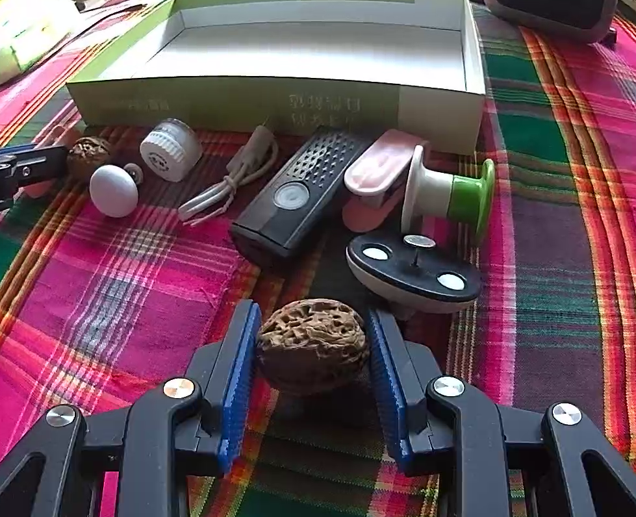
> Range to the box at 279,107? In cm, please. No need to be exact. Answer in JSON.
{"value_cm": 18}
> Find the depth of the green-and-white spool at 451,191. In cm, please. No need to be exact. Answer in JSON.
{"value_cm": 14}
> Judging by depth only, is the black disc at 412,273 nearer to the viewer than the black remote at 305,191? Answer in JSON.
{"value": true}
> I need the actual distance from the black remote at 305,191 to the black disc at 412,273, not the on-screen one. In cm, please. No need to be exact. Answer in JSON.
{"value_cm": 5}
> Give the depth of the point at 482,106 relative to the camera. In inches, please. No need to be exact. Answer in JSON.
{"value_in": 6}
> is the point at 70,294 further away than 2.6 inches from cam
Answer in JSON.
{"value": true}
